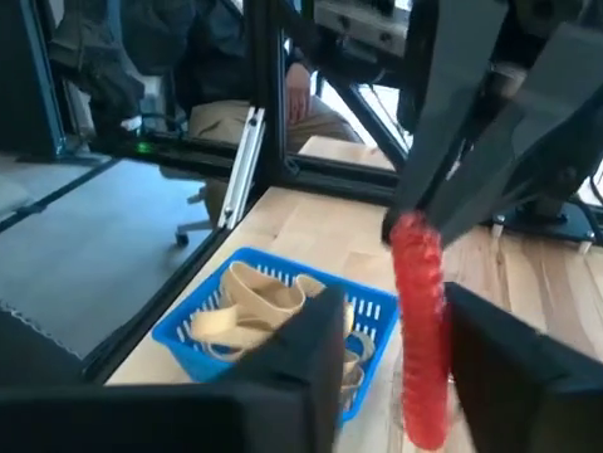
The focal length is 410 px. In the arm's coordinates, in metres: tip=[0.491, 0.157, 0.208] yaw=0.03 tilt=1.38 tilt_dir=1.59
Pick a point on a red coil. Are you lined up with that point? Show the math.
Red coil: pixel (422, 334)
Where the gripper would land if lowered vertically: (400, 296)
Offset right in the image: about 0.003 m
Offset up in the image: about -0.018 m
Image right, in the arm's axes = (cos(yaw), sin(yaw)) = (cos(0.03), sin(0.03)) = (1.000, 0.030)
Image up, in the arm's axes = (-sin(yaw), cos(yaw)) = (-0.030, 1.000)
Move = offset right * image right + offset up * image up = 0.003 * (1.000, 0.030) + (-0.018) * (-0.030, 1.000) = (0.004, -0.018) m
New position = tip + move = (0.491, 0.157) + (0.004, -0.018) = (0.495, 0.139) m
Distance to move = sqrt(0.004^2 + (-0.018)^2) = 0.018 m
Lined up (within 0.02 m)? 0.018 < 0.02, so yes
